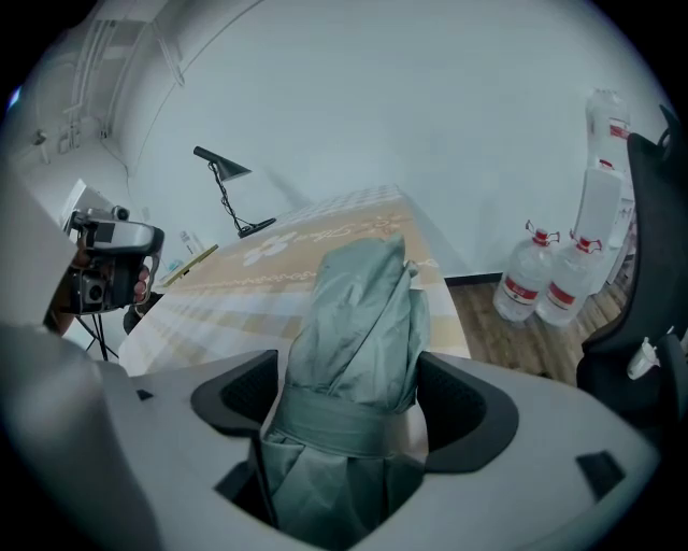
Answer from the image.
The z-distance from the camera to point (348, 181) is 773 millimetres.
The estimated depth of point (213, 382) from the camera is 43 millimetres.
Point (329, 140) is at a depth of 660 millimetres.
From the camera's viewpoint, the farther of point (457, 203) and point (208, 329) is point (457, 203).
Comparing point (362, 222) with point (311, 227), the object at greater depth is point (311, 227).
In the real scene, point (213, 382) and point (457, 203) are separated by 1010 millimetres, point to point.
